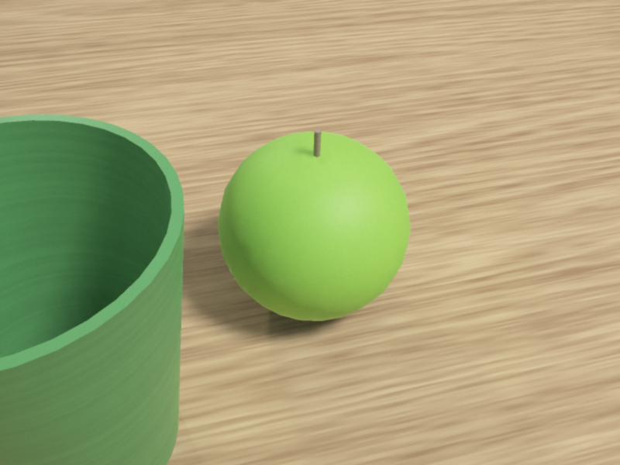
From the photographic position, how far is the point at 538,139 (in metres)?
0.35

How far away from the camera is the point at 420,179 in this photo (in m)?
0.32

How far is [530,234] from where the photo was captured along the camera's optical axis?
0.956 feet

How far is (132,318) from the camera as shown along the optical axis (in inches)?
5.23

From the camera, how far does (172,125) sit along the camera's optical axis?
1.140ft

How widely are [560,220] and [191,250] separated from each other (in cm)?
17.4

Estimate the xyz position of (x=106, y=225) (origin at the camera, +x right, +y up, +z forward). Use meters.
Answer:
(-0.063, 0.002, 0.194)

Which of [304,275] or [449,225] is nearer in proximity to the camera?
[304,275]

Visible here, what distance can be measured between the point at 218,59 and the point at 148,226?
0.807ft

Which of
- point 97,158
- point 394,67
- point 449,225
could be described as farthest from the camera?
point 394,67

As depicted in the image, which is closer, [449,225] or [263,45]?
[449,225]

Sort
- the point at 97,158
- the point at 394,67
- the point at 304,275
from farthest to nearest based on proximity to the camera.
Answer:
the point at 394,67, the point at 304,275, the point at 97,158

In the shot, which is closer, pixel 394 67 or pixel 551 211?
pixel 551 211

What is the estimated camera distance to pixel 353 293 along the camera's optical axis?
21.9 cm

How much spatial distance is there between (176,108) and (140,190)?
195mm

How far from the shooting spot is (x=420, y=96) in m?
0.38

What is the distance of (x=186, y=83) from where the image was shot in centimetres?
38.0

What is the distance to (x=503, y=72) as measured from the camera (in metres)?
0.40

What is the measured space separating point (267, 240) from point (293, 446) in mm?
71

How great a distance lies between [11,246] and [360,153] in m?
0.12

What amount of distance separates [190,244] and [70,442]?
14.0cm

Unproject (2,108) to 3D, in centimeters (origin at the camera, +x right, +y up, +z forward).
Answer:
(-17.4, 7.1, 35.5)

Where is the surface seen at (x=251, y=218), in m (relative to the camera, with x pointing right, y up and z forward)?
(-0.020, 0.005, 0.213)
